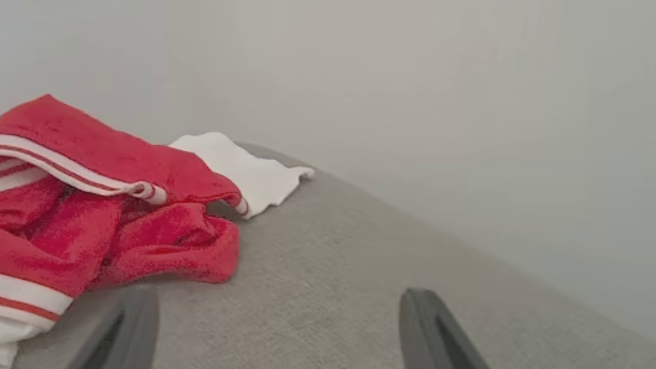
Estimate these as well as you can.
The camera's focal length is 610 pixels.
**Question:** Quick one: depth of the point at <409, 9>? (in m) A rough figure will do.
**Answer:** 0.60 meters

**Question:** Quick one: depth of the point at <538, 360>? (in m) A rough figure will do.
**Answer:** 0.31 meters

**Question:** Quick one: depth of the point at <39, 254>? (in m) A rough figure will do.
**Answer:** 0.27 meters

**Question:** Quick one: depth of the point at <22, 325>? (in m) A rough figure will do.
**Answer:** 0.26 meters

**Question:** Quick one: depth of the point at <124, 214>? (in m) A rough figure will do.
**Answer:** 0.33 meters

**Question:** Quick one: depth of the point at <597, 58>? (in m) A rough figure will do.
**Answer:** 0.49 meters

